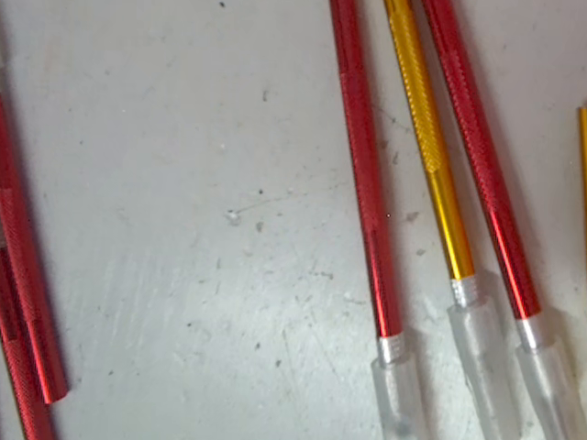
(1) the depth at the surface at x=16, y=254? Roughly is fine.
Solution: Around 9 in.
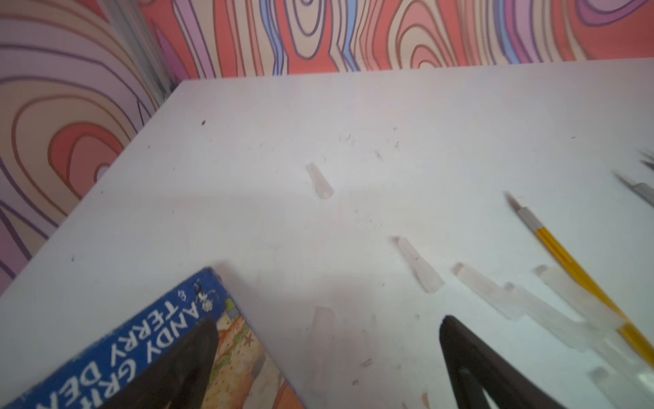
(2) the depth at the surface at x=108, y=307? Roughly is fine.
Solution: Around 6 in.
